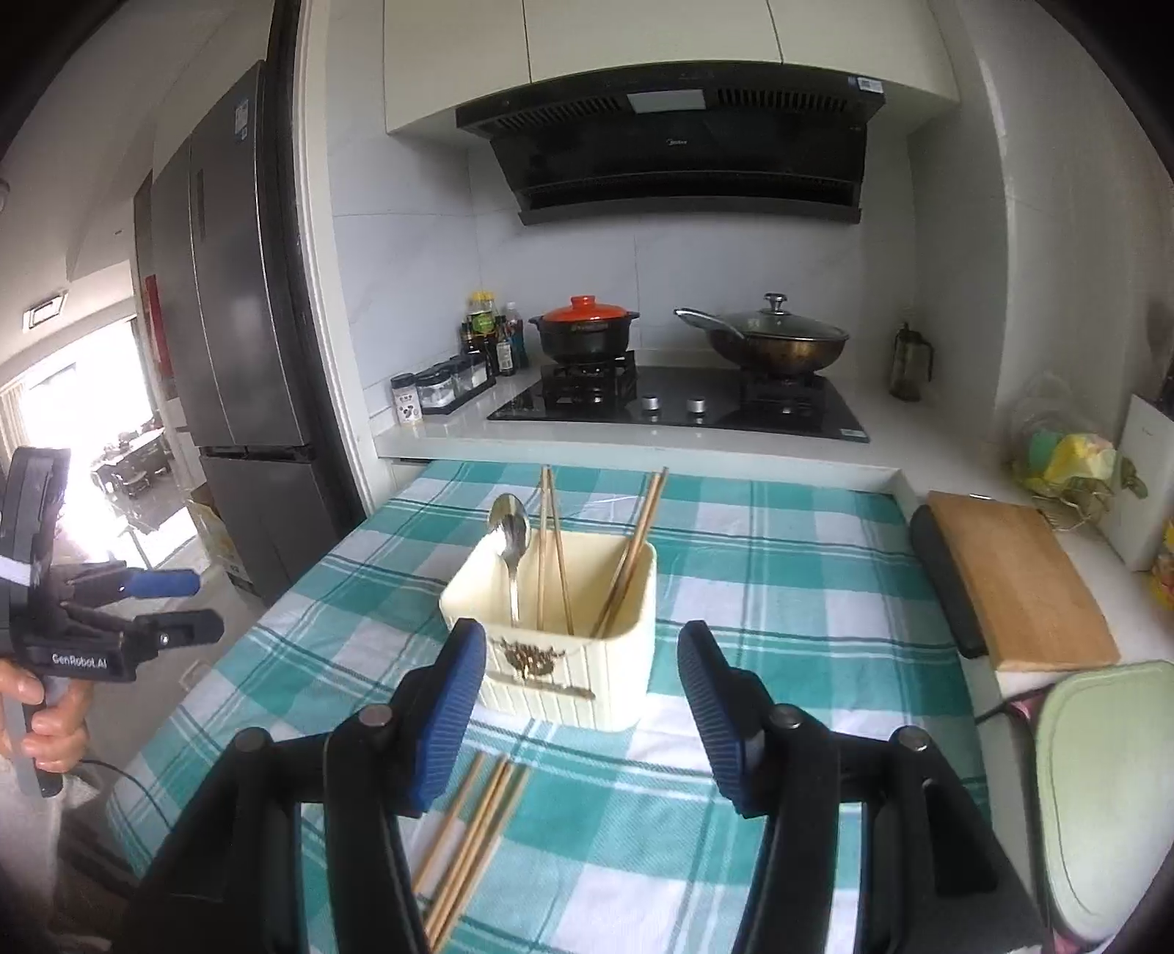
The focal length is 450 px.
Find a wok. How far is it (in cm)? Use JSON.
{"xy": [771, 344], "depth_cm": 73.9}
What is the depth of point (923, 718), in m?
0.30
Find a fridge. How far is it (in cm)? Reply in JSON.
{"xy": [243, 315], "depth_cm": 80.6}
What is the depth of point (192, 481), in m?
1.88
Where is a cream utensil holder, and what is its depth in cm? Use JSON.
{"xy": [560, 660], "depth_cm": 32.0}
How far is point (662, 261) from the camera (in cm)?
107.4
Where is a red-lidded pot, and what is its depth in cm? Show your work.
Pixel: (582, 330)
Opposite edges: (539, 333), (631, 325)
Apparent size = sqrt((631 - 539)^2 + (333 - 325)^2) = 92 px
Real size ≈ 20.4 cm
Distance from the camera = focal length * real size / apparent size = 450 * 20.4 / 92 = 99.8 cm
